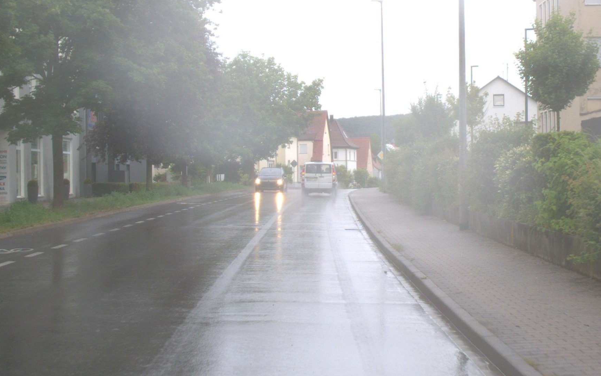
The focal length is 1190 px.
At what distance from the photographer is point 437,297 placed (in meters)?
13.9

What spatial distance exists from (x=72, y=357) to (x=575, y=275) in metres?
7.64

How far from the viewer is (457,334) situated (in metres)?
11.0

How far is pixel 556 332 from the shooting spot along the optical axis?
1034cm

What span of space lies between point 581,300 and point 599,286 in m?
1.40

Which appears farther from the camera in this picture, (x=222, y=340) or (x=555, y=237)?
(x=555, y=237)

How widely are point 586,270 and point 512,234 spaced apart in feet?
18.4

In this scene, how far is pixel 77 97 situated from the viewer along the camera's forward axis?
35.1 meters

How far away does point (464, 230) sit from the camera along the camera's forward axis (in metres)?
25.8

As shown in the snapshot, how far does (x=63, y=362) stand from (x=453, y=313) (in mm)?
4557

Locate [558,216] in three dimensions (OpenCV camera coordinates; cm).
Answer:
(347, 38, 1599)

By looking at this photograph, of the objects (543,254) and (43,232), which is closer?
(543,254)

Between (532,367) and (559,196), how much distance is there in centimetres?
745

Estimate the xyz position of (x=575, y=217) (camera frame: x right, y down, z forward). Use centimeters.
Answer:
(367, 38, 1586)

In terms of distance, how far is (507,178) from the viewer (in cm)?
2152

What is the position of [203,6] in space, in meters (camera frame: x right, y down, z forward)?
(-3.02, -5.64, 37.16)

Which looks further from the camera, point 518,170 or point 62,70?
point 62,70

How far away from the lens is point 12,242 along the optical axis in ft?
77.2

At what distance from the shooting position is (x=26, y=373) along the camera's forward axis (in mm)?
8694

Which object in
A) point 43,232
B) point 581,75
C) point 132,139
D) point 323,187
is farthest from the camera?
point 323,187

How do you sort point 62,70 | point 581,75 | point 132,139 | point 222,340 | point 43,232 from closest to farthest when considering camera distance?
point 222,340, point 43,232, point 581,75, point 62,70, point 132,139

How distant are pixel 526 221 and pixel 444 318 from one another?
7585 millimetres

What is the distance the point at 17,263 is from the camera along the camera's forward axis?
18.6 meters
